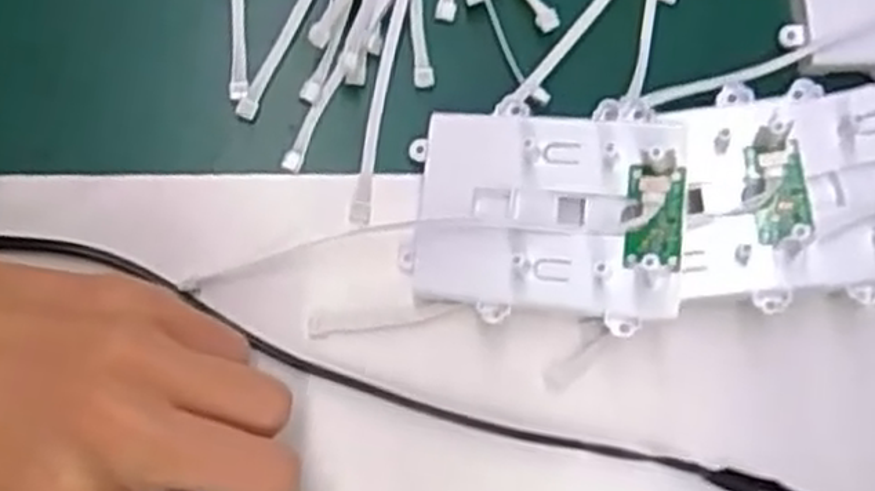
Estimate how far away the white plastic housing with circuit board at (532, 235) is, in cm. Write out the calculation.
Edge pixels: (414, 226), (685, 226)
True span ≈ 8.4 cm
Span in the image = 685 − 414 = 271 px
Focal length ≈ 1000 px
Distance from the camera = focal length × true span / span in the image = 1000 × 8.4 / 271 = 31.0 cm
